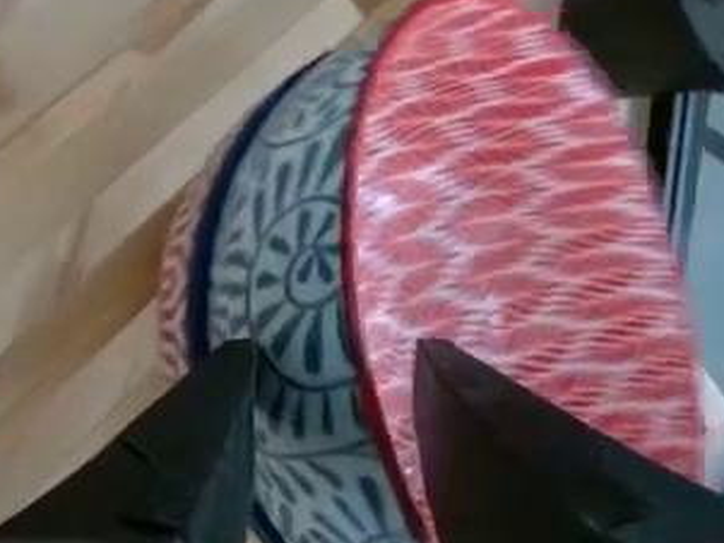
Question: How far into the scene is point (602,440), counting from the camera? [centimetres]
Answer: Looks like 7.7 centimetres.

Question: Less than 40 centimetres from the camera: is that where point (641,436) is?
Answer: yes

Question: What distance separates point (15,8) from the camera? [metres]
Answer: 0.335 metres, roughly.

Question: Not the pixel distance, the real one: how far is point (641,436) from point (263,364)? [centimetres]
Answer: That's roughly 9.7 centimetres.

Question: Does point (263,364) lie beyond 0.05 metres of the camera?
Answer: yes

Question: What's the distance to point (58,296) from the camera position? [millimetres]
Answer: Looks like 181 millimetres.

